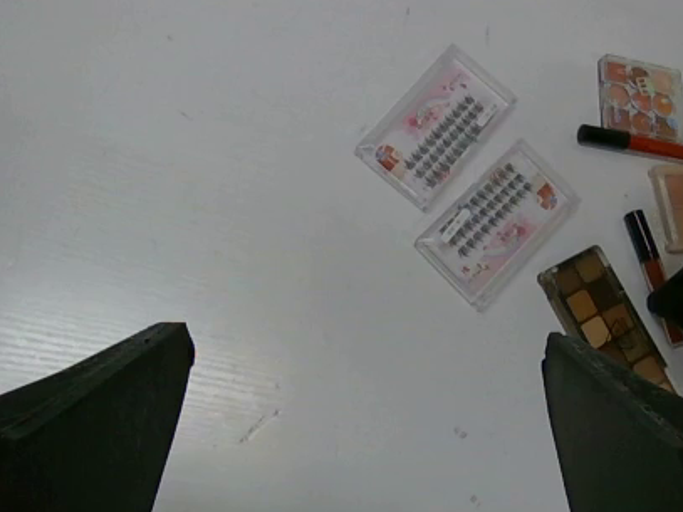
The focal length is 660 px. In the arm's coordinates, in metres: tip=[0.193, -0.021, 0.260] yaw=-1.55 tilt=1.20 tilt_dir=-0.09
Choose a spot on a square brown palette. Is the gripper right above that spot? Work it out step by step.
Square brown palette: pixel (593, 306)
Where the gripper would land: (260, 423)
Error right in the image ≈ 0.222 m
Error up in the image ≈ 0.083 m
Image right, in the arm's axes = (cos(yaw), sin(yaw)) = (cos(-1.55), sin(-1.55)) = (0.021, -1.000)
Image up, in the arm's axes = (-sin(yaw), cos(yaw)) = (1.000, 0.021)
Move = error right × image right + error up × image up = 0.222 × (0.021, -1.000) + 0.083 × (1.000, 0.021) = (0.088, -0.220) m
Target = tip + move = (0.193, -0.021) + (0.088, -0.220) = (0.281, -0.241) m
Distance to move = √(0.088² + (-0.220)²) = 0.237 m
Lined up (within 0.02 m)? 0.237 ≥ 0.02, so no
